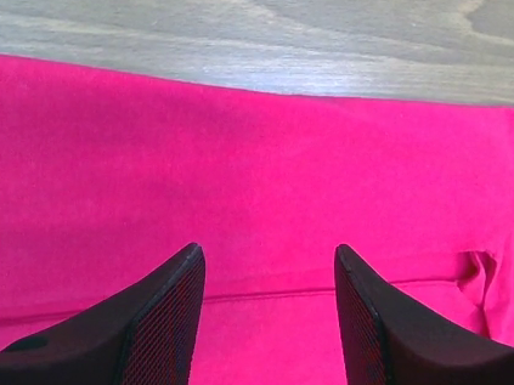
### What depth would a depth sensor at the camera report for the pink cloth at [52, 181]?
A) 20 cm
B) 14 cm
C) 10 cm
A

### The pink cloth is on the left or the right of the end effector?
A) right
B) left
B

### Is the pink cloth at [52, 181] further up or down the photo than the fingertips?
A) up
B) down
A

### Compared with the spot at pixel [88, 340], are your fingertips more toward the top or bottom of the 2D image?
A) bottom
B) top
B

